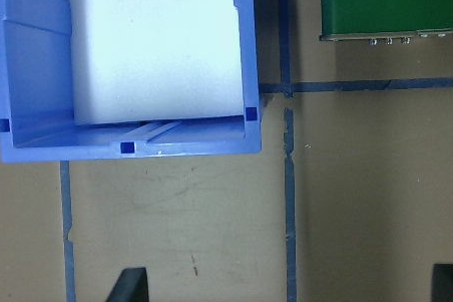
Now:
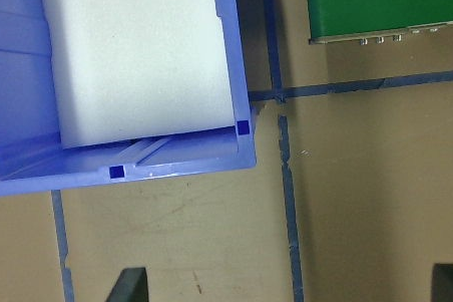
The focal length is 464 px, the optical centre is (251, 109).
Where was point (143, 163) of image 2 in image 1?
[153, 141]
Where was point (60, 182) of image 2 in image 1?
[73, 153]
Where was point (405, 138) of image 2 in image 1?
[406, 140]
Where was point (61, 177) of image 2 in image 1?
[74, 148]
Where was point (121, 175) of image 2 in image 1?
[132, 150]
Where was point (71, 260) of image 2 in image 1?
[74, 233]
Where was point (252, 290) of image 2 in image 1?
[247, 276]
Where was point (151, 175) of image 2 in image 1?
[160, 153]
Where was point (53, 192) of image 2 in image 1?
[62, 165]
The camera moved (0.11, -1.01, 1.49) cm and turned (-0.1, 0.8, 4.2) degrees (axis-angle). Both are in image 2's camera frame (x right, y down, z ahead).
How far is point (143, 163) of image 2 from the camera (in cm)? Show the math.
Same point in image 1: (153, 141)
Lens distortion: small
Without the rotation = (153, 141) rotated by (0.1, -0.8, -4.2) degrees = (149, 148)
Shift in y = 148 - 163 = -15 px
Pixels from centre = 148 - 109 = 39 px
Depth = (focal length * move down - pixels from centre * move ahead) / shift = (464 * (-1.01) - 39 * 1.49) / (-15) = (-468.64 - 58.11) / (-15) = -526.75 / (-15) = 35.1 cm
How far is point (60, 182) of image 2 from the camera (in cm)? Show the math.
Same point in image 1: (73, 153)
Lens distortion: small
Without the rotation = (73, 153) rotated by (0.1, -0.8, -4.2) degrees = (69, 166)
Shift in y = 166 - 182 = -16 px
Pixels from centre = 166 - 109 = 57 px
Depth = (focal length * move down - pixels from centre * move ahead) / shift = (464 * (-1.01) - 57 * 1.49) / (-16) = (-468.64 - 84.93) / (-16) = -553.57 / (-16) = 34.6 cm
